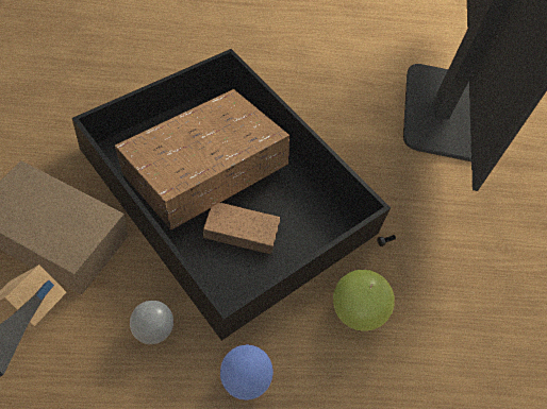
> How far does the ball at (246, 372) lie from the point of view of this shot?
approx. 0.714 metres
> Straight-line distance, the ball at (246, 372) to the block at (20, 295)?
approx. 0.287 metres
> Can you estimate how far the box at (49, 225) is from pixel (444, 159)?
approx. 0.653 metres
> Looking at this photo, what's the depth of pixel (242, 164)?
approx. 0.866 metres
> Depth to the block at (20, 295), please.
approx. 0.549 metres
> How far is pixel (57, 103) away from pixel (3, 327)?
approx. 0.600 metres
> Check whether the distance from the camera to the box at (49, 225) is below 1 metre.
yes
